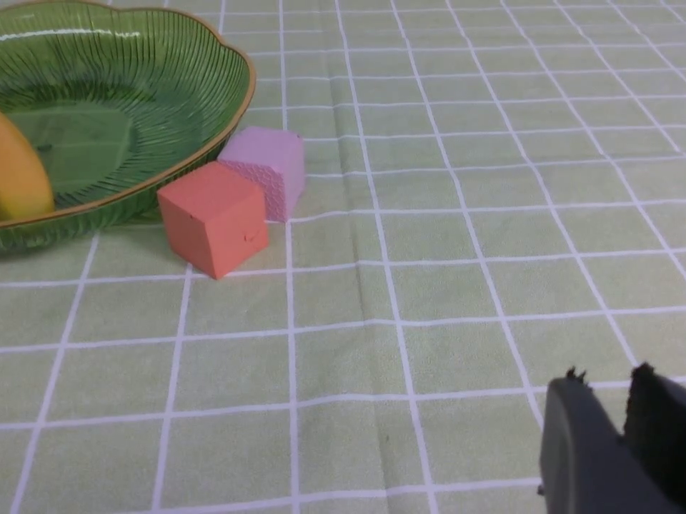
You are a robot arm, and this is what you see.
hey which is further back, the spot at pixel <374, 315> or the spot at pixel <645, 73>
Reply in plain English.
I'd go with the spot at pixel <645, 73>.
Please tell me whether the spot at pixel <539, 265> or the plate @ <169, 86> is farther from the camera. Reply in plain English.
It would be the plate @ <169, 86>.
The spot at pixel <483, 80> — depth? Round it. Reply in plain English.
Roughly 51 centimetres.
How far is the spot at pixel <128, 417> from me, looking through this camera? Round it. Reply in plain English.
The spot at pixel <128, 417> sits about 27 centimetres away.
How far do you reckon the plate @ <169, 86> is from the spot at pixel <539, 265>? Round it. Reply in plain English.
~28 centimetres
